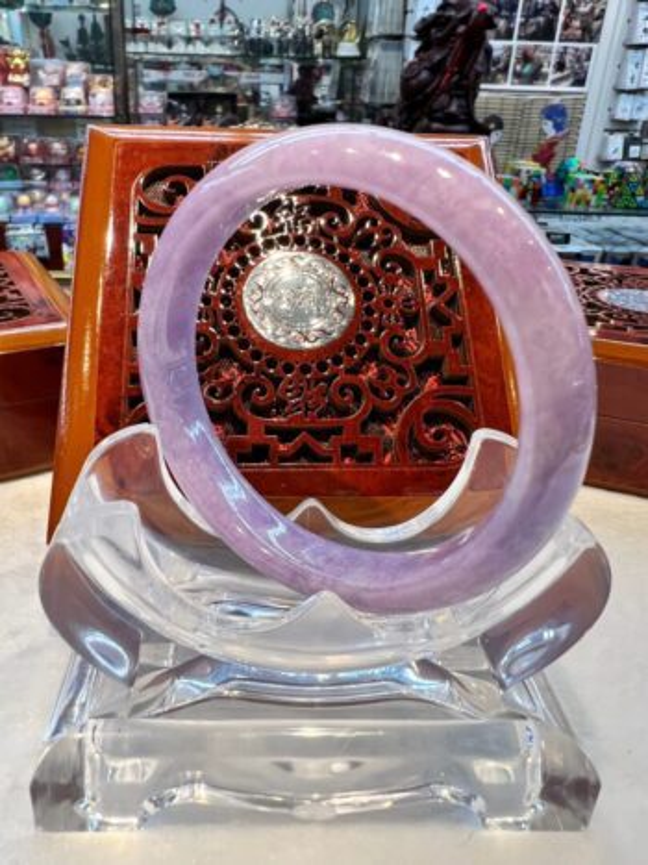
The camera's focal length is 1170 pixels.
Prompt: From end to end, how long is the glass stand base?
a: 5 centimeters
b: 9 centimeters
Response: b

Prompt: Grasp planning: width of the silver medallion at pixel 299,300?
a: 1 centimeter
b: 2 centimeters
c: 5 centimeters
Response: b

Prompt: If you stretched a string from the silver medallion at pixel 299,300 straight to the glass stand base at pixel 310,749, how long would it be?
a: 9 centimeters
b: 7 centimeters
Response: a

